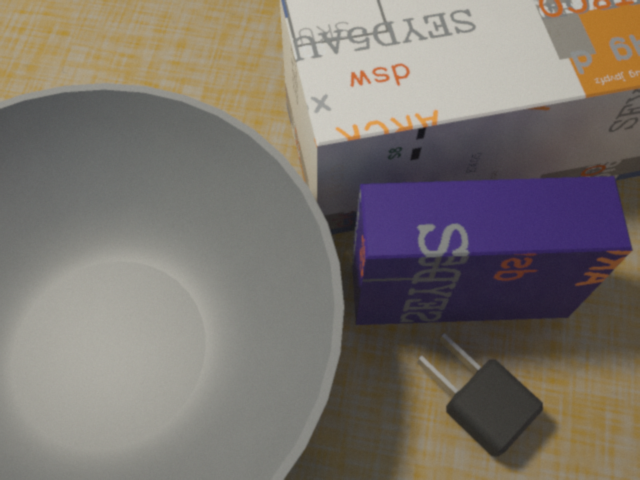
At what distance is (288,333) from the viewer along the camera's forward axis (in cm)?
26.0

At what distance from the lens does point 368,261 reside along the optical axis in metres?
0.229

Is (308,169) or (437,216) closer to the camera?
(437,216)

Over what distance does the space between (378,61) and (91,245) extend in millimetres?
138

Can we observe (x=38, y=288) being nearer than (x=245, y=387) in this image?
No

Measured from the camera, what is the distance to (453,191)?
9.31 inches

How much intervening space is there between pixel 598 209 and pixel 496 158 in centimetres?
5.0

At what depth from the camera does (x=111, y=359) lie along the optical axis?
0.276m

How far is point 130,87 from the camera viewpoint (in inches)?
10.66

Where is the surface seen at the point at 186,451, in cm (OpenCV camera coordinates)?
(-4.8, 7.6, 25.8)

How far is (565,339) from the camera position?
285 millimetres

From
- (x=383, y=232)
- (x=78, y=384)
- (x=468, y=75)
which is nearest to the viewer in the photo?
(x=383, y=232)

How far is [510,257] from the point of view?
23.0 centimetres

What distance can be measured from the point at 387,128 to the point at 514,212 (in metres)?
0.050

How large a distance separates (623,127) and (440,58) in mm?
78

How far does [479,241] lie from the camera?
0.229m

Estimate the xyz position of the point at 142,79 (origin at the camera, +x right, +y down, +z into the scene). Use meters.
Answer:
(-0.084, -0.076, 0.338)
